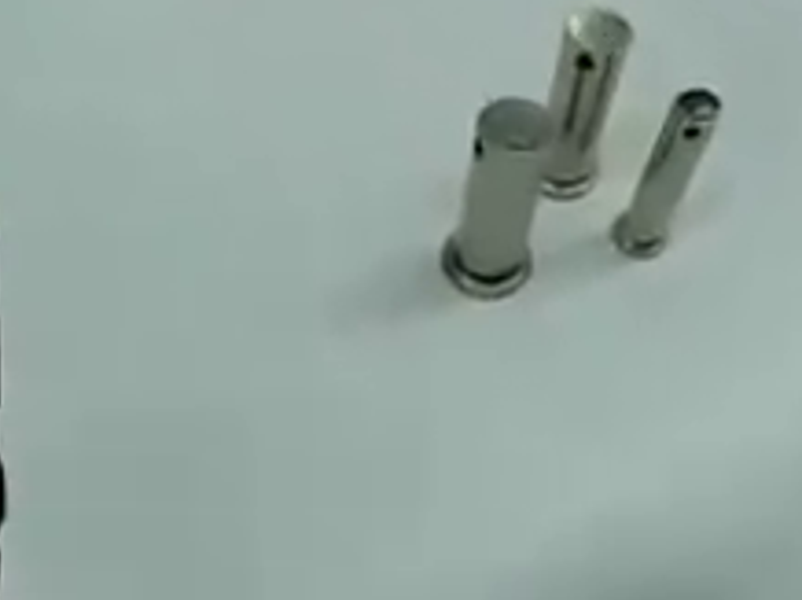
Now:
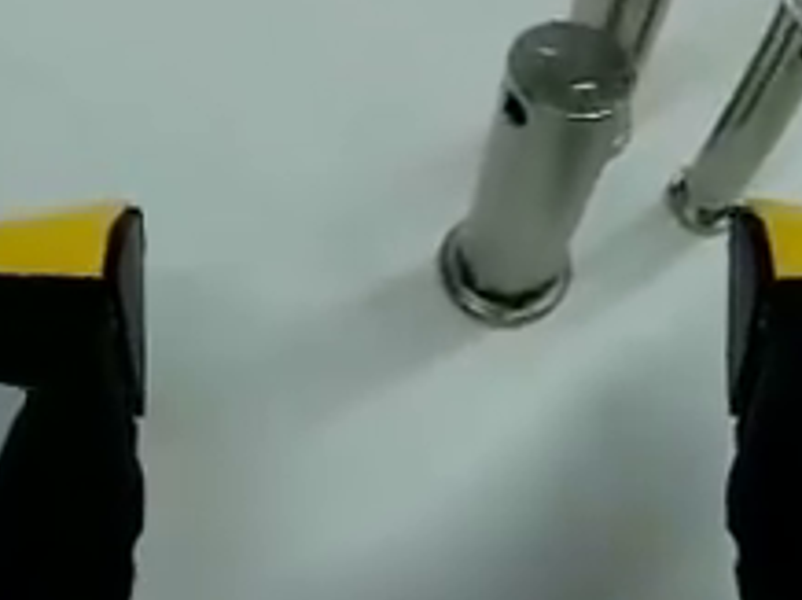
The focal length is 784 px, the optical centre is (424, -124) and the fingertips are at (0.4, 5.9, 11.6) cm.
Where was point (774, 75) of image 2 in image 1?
[672, 148]
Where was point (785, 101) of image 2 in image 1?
[683, 166]
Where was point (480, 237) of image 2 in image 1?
[467, 238]
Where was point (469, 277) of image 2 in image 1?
[460, 264]
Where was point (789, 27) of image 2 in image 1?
[679, 116]
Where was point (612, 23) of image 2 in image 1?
[570, 104]
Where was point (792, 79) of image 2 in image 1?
[685, 152]
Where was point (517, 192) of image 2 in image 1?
[490, 207]
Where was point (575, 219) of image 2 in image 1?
[528, 228]
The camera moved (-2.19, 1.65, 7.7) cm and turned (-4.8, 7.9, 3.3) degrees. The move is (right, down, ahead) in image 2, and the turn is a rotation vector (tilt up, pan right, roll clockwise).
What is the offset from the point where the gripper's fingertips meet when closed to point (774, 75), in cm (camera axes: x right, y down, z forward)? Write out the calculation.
Match in image 1: (672, 148)
Lens distortion: noticeable, but triangulation still works here
With the camera's turn undone = (672, 148) rotated by (4.8, -7.9, -3.3) degrees = (565, 58)
Disparity in x = 565 - 774 = -209 px
Pixels from centre = 565 - 424 = 141 px
Depth = (focal length × move right - pixels from centre × move ahead) / disparity = (784 × (-2.19) - 141 × 7.7) / (-209) = (-1716.96 - 1085.7) / (-209) = -2802.66 / (-209) = 13.4 cm
Right of the camera ≈ 6.6 cm
Down from the camera ≈ 3.7 cm
From the fingertips = (right, down, depth) - fingertips = (6.6, 3.7, 13.4) - (0.4, 5.9, 11.6) = (6.2, -2.2, 1.8) cm
Is that point where the fingertips would close? no
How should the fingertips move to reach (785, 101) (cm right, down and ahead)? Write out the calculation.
Match in image 1: (683, 166)
Lens distortion: noticeable, but triangulation still works here
With the camera's turn undone = (683, 166) rotated by (4.8, -7.9, -3.3) degrees = (576, 73)
Disparity in x = 576 - 785 = -209 px
Pixels from centre = 576 - 424 = 152 px
Depth = (focal length × move right - pixels from centre × move ahead) / disparity = (784 × (-2.19) - 152 × 7.7) / (-209) = (-1716.96 - 1170.4) / (-209) = -2887.36 / (-209) = 13.8 cm
Right of the camera ≈ 7.1 cm
Down from the camera ≈ 4.4 cm
From the fingertips = (right, down, depth) - fingertips = (7.1, 4.4, 13.8) - (0.4, 5.9, 11.6) = (6.7, -1.5, 2.2) cm
Is that point where the fingertips would close? no
